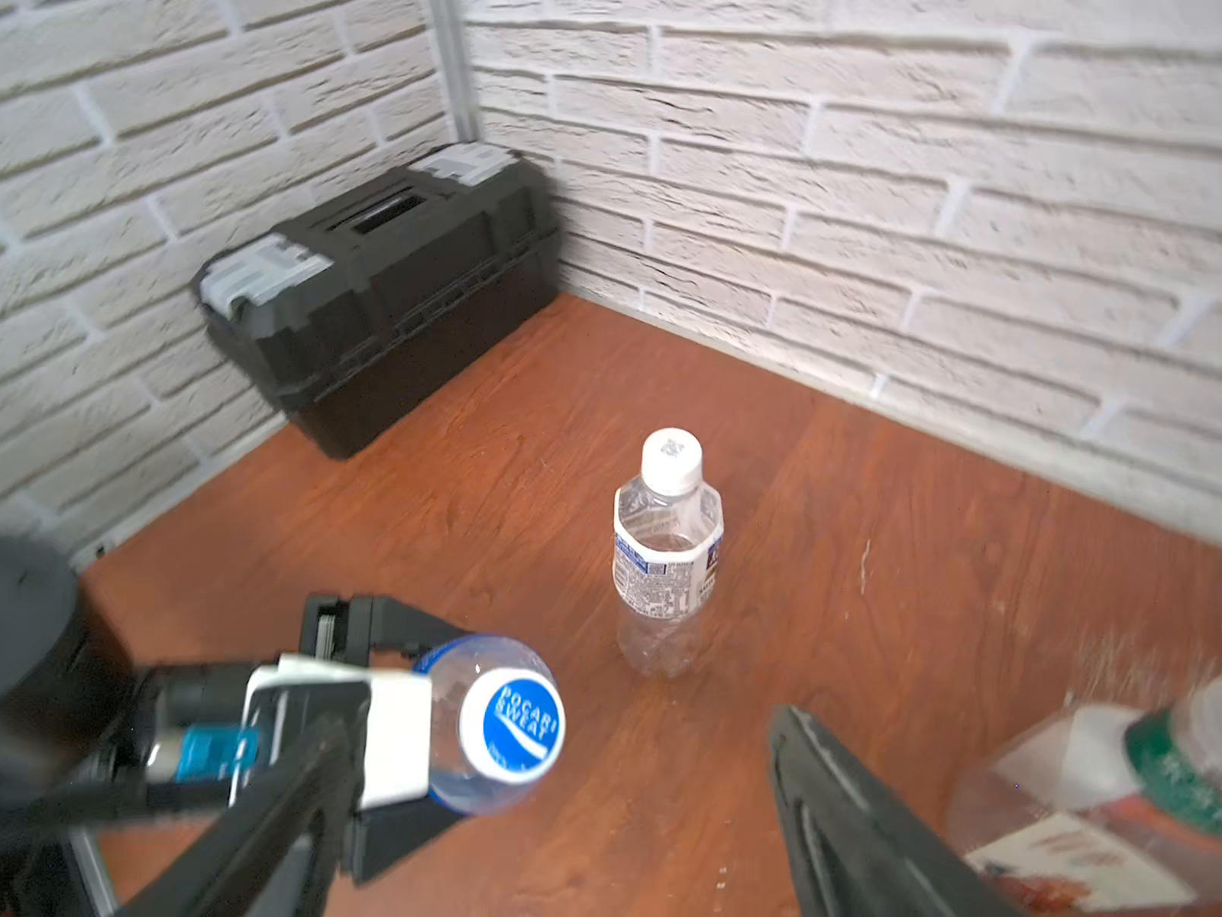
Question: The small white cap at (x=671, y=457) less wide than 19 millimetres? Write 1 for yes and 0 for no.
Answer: 0

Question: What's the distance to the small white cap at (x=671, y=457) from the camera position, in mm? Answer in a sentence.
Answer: The depth of the small white cap at (x=671, y=457) is 295 millimetres.

